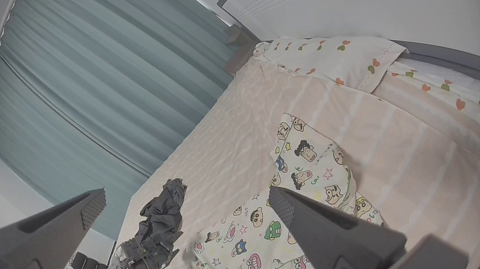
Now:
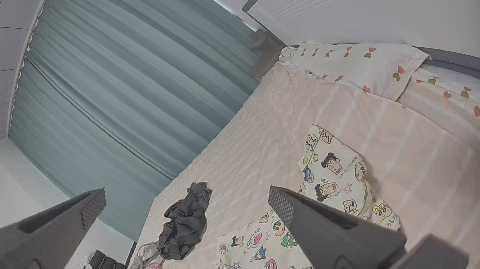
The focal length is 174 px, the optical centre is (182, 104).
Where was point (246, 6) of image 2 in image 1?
[221, 0]
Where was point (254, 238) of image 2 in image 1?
[229, 231]
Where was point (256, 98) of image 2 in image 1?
[229, 93]
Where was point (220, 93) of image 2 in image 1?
[195, 89]
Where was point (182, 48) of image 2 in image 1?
[156, 43]
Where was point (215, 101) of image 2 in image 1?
[190, 96]
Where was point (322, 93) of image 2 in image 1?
[294, 86]
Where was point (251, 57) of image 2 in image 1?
[227, 53]
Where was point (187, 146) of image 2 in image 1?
[163, 141]
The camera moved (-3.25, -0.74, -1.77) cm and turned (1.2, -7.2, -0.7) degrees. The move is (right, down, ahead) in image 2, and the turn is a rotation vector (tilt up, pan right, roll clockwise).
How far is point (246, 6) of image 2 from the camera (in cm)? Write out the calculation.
Same point in image 1: (221, 0)
Lens distortion: too large to triangulate
Depth: about 101.8 cm
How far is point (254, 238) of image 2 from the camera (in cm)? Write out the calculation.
Same point in image 1: (229, 231)
Lens distortion: too large to triangulate
Depth: about 42.8 cm
